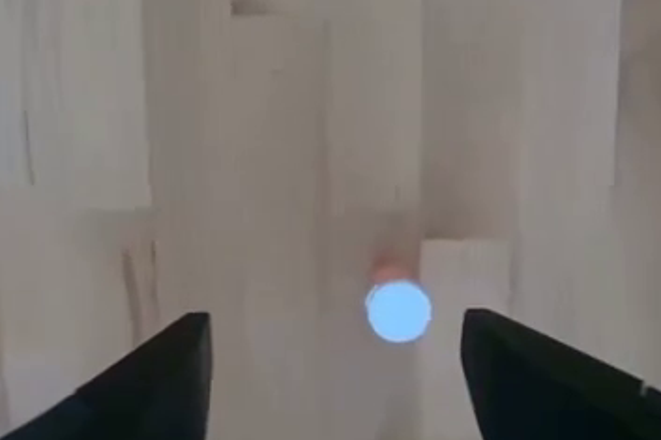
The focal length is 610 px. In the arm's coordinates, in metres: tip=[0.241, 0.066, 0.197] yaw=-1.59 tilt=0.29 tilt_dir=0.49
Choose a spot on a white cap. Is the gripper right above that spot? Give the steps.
White cap: pixel (399, 302)
Where the gripper would land: (362, 231)
Offset right in the picture: about 0.017 m
Offset up in the picture: about -0.024 m
Picture right, in the arm's axes = (cos(yaw), sin(yaw)) = (cos(-1.59), sin(-1.59)) = (-0.019, -1.000)
Picture up, in the arm's axes = (-sin(yaw), cos(yaw)) = (1.000, -0.019)
Move = offset right * picture right + offset up * picture up = 0.017 * (-0.019, -1.000) + (-0.024) * (1.000, -0.019) = (-0.024, -0.017) m
New position = tip + move = (0.241, 0.066) + (-0.024, -0.017) = (0.217, 0.049) m
Length of the move = sqrt((-0.024)^2 + (-0.017)^2) = 0.029 m
Lined up (within 0.02 m)? 0.029 >= 0.02, so no
